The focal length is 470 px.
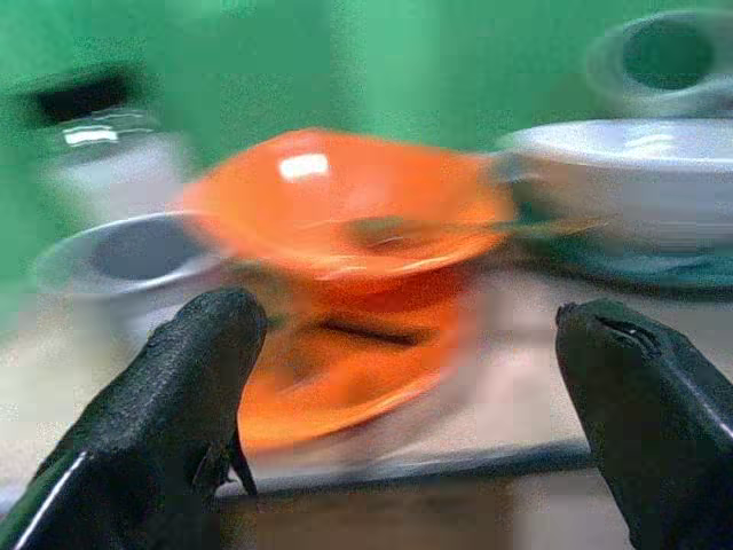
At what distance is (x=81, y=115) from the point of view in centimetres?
34.8

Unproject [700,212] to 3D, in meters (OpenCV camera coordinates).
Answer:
(0.147, -0.028, 0.207)

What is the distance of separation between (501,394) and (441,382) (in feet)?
0.100

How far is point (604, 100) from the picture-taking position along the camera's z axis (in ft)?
1.078

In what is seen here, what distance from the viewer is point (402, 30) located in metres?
0.399

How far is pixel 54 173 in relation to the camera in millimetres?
373

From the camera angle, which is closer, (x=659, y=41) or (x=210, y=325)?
(x=210, y=325)

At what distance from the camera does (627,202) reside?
0.694ft

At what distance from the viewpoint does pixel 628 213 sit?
216 millimetres

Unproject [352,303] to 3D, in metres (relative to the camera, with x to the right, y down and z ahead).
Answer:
(-0.011, 0.017, 0.291)

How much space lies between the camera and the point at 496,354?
25.0 centimetres

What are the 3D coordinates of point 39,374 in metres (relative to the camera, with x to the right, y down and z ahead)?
(-0.219, 0.065, 0.308)

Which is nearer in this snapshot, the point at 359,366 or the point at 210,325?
the point at 210,325

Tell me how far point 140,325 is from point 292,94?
29.1 cm

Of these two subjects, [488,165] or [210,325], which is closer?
[210,325]

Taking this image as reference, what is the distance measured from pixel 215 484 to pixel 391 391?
15.7 cm

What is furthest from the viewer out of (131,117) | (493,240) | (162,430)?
(131,117)

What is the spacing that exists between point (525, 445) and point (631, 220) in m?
0.115

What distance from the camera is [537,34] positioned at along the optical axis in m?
0.396

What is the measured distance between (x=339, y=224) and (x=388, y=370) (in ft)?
0.441

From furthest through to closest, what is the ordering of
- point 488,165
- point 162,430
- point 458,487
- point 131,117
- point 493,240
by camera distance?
1. point 131,117
2. point 488,165
3. point 493,240
4. point 458,487
5. point 162,430

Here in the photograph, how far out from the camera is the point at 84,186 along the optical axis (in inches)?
14.61

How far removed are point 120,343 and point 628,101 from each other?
0.340 m
